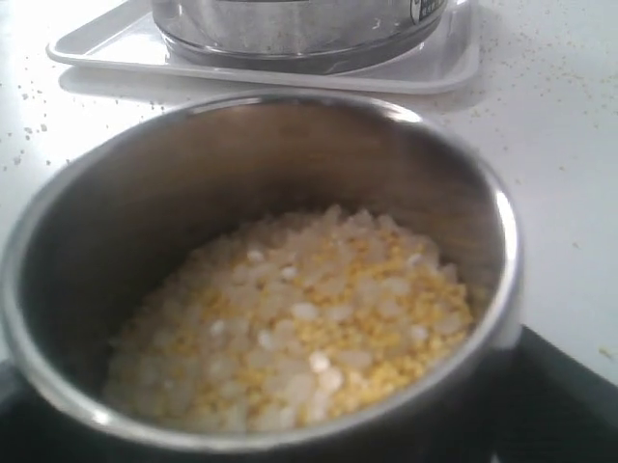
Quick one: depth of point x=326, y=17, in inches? 10.8 in
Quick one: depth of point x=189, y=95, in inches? 10.4 in
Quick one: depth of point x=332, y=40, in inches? 11.0 in
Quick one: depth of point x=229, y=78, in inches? 10.9 in
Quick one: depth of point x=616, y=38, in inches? 11.4 in
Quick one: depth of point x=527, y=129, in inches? 8.6 in
